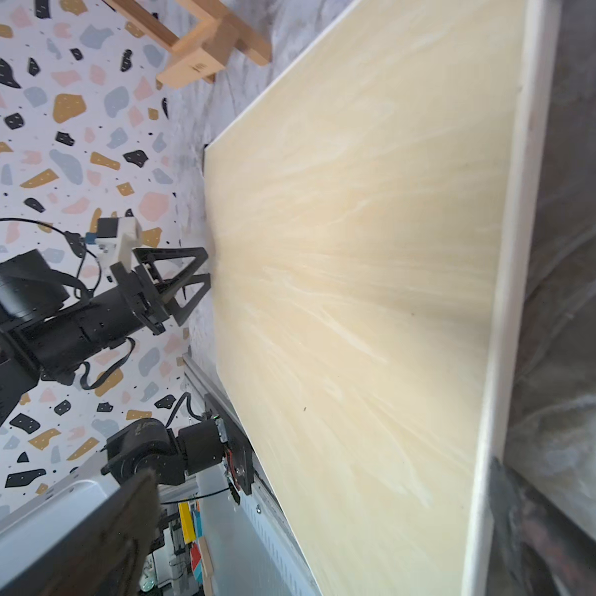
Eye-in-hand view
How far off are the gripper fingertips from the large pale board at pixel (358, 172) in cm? About 12 cm.
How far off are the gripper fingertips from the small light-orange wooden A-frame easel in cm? About 29 cm.
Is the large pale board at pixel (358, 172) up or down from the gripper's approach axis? Up.
